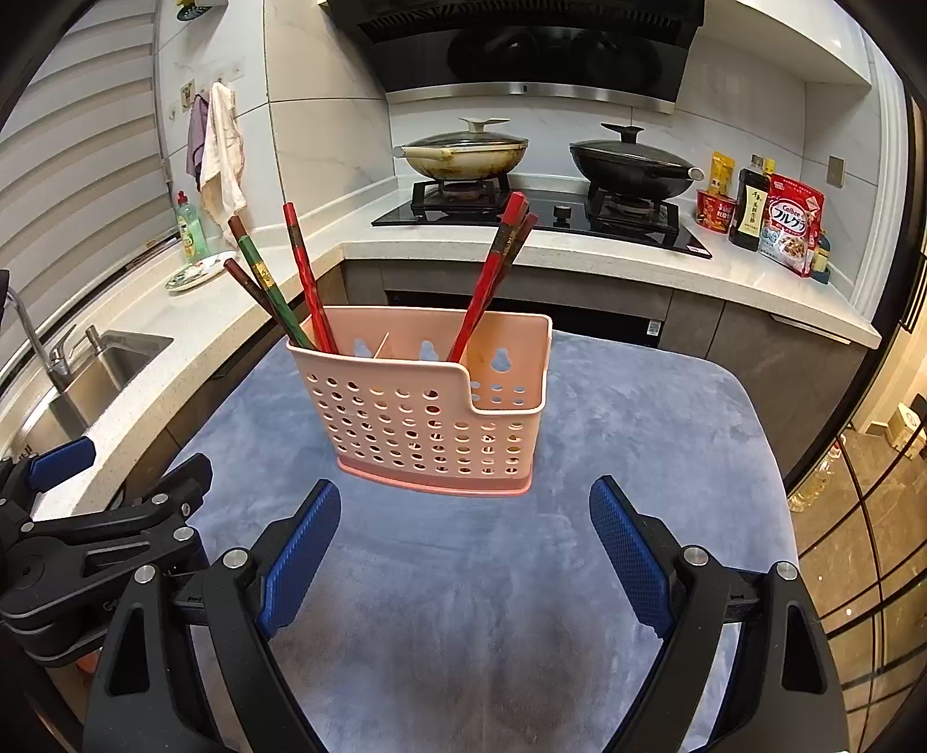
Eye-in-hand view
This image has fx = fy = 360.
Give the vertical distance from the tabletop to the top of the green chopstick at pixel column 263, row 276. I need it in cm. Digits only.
23.7

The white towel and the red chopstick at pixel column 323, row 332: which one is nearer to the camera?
red chopstick

